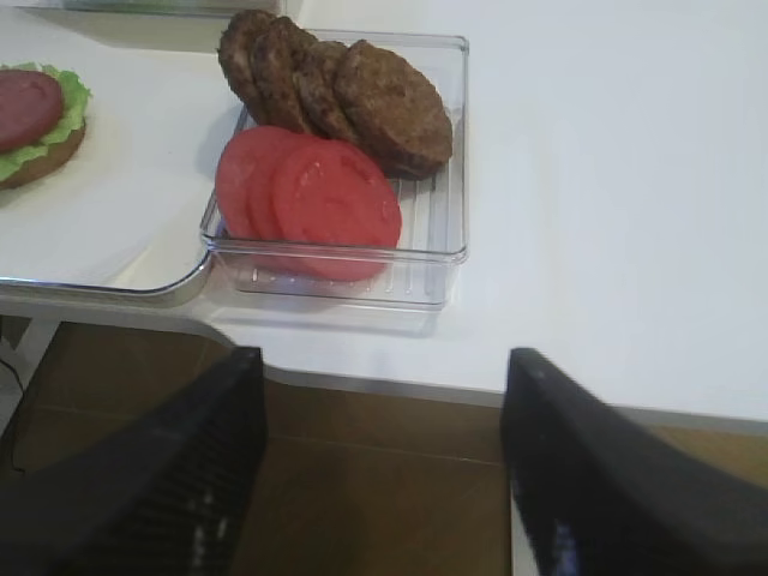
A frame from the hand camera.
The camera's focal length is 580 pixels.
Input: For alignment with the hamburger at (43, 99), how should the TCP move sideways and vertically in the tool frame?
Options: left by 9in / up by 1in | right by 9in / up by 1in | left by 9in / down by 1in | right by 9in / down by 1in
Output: left by 9in / up by 1in
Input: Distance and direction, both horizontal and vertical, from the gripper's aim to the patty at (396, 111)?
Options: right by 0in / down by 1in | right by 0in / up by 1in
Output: right by 0in / up by 1in
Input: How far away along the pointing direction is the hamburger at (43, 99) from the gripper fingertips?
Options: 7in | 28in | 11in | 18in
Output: 11in
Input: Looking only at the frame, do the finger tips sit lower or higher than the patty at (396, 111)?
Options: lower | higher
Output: lower
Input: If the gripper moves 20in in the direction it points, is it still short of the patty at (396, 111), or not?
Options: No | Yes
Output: No
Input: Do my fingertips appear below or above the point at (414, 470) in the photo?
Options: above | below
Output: above
